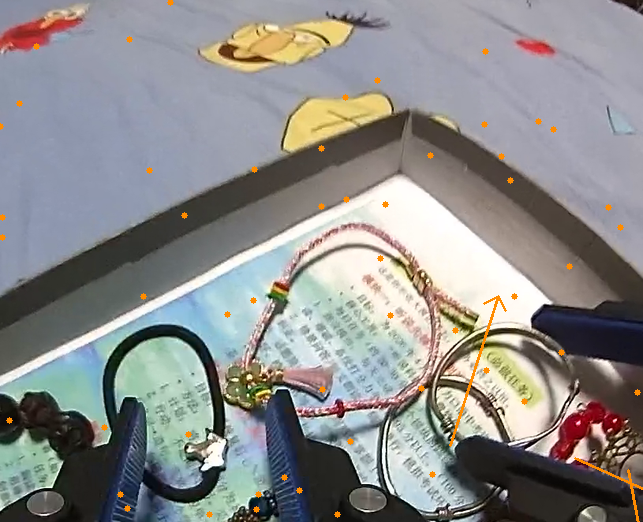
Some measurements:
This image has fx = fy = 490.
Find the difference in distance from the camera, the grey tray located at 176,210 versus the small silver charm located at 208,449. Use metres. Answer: 0.025 meters.
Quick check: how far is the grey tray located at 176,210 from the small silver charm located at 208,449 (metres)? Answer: 0.080 meters.
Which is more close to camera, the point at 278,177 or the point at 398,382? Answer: The point at 398,382.
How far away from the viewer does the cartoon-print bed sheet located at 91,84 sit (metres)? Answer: 0.306 meters.
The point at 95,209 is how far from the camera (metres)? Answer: 0.211 meters.
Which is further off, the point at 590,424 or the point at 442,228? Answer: The point at 442,228.
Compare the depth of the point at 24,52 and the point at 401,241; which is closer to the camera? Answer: The point at 401,241.
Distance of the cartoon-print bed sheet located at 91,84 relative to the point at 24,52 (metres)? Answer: 0.142 meters.
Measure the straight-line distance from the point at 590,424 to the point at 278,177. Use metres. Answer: 0.143 meters.
